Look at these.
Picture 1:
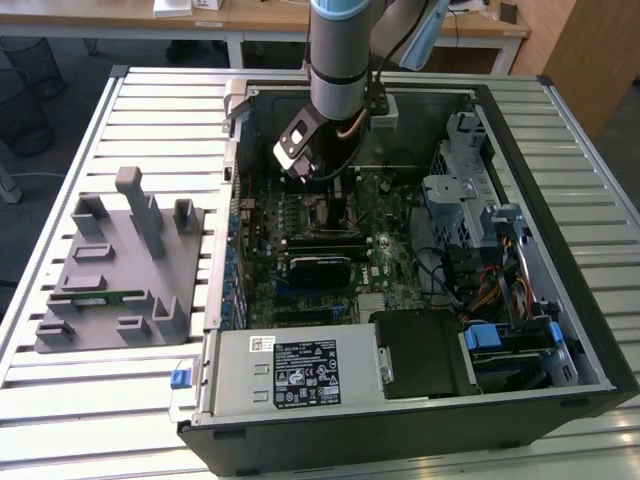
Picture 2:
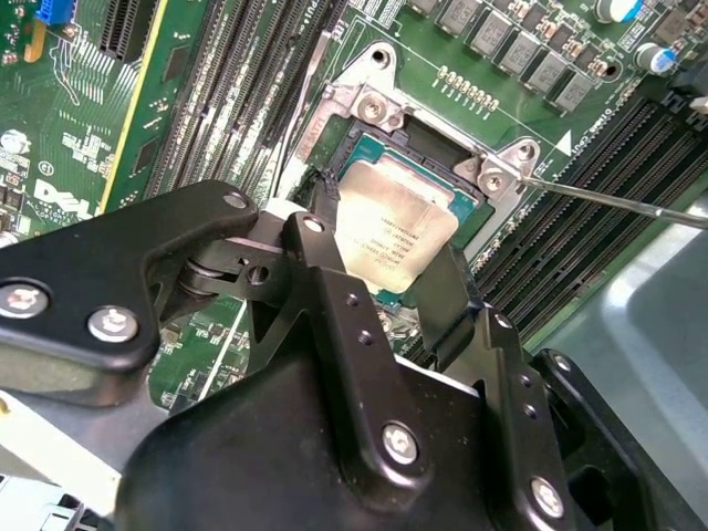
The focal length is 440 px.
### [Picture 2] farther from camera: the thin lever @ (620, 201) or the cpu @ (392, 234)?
The cpu is the farther one.

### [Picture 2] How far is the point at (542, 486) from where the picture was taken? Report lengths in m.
The depth is 0.071 metres.

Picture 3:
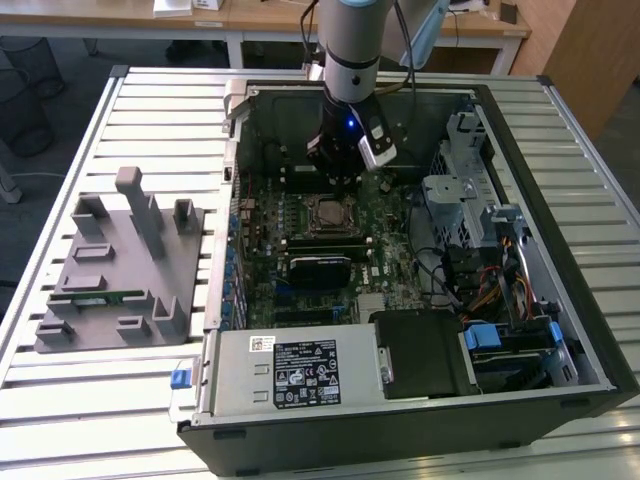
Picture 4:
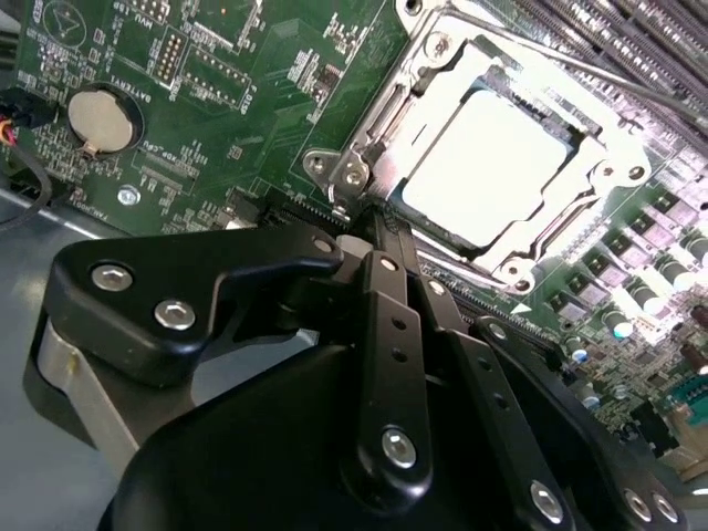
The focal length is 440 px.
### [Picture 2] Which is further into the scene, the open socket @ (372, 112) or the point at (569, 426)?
The open socket @ (372, 112) is farther.

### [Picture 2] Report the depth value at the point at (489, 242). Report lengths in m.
Maybe 0.162 metres.

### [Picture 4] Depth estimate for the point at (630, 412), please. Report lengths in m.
About 0.214 metres.

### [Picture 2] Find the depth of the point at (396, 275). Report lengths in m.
Estimated at 0.162 metres.

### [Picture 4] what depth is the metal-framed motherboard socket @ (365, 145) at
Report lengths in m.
It's 0.142 metres away.

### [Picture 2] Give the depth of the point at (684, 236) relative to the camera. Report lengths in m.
The camera is 0.155 metres from the point at (684, 236).

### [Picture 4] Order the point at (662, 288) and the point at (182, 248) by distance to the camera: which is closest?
The point at (182, 248) is closest.

